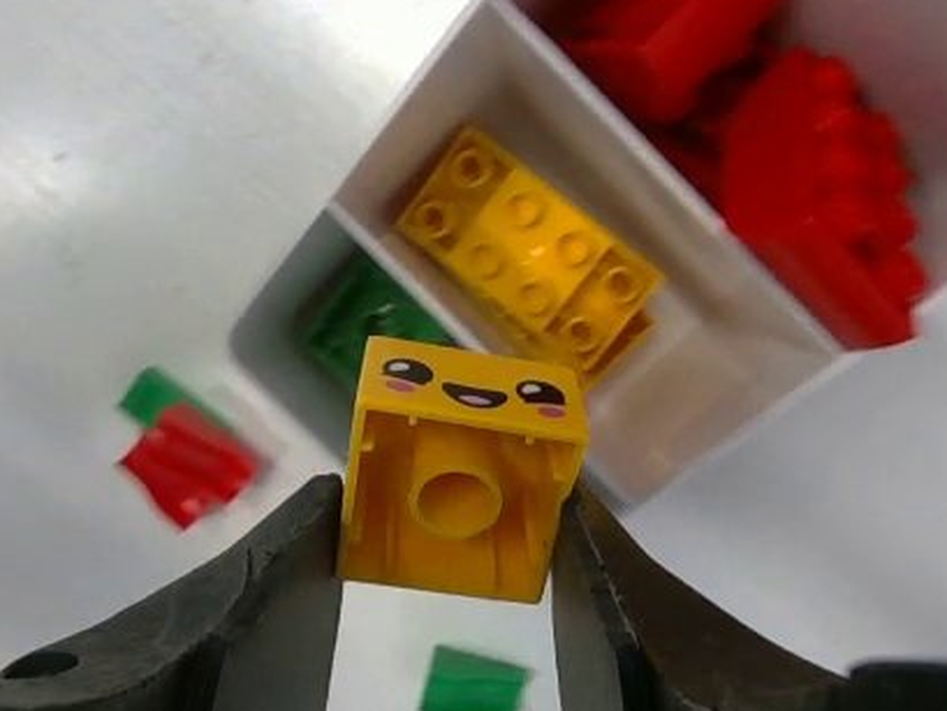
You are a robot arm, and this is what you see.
- After a quarter turn clockwise of the image, which of the green brick at (468, 686) or the yellow smiley-face brick at (468, 438) lies closer to the right edge?
- the yellow smiley-face brick
- If the robot must leave behind whichever item appears nearer the bottom of the photo, which of the green brick at (468, 686) or the yellow smiley-face brick at (468, 438) does it take?
- the yellow smiley-face brick
